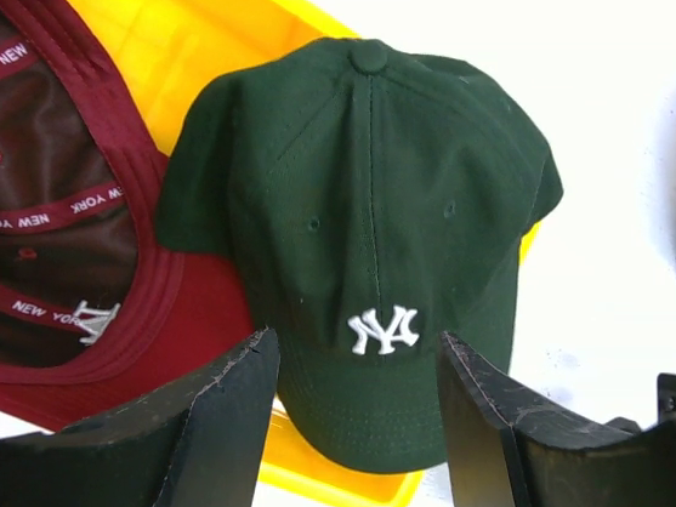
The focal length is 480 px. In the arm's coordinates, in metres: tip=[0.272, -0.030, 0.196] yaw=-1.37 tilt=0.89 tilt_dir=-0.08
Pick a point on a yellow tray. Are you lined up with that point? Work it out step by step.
Yellow tray: pixel (169, 43)
Spot straight below the gripper: (303, 317)
Error right in the picture ≈ -0.066 m
Error up in the picture ≈ 0.162 m
Picture right, in the arm's axes = (cos(yaw), sin(yaw)) = (cos(-1.37), sin(-1.37)) = (0.199, -0.980)
Picture up, in the arm's axes = (-sin(yaw), cos(yaw)) = (0.980, 0.199)
Move = error right × picture right + error up × picture up = -0.066 × (0.199, -0.980) + 0.162 × (0.980, 0.199) = (0.146, 0.097) m
Goal = tip + move = (0.272, -0.030) + (0.146, 0.097) = (0.418, 0.067) m
Distance to move = √(0.146² + 0.097²) = 0.175 m
Lined up (within 0.02 m)? 0.175 ≥ 0.02, so no
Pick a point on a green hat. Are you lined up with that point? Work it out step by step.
Green hat: pixel (371, 181)
Spot straight below the gripper: (303, 317)
Error right in the picture ≈ 0.026 m
Error up in the picture ≈ 0.062 m
Picture right, in the arm's axes = (cos(yaw), sin(yaw)) = (cos(-1.37), sin(-1.37)) = (0.199, -0.980)
Picture up, in the arm's axes = (-sin(yaw), cos(yaw)) = (0.980, 0.199)
Move = error right × picture right + error up × picture up = 0.026 × (0.199, -0.980) + 0.062 × (0.980, 0.199) = (0.066, -0.013) m
Goal = tip + move = (0.272, -0.030) + (0.066, -0.013) = (0.338, -0.043) m
Distance to move = √(0.066² + (-0.013)²) = 0.067 m
Lined up (within 0.02 m)? 0.067 ≥ 0.02, so no
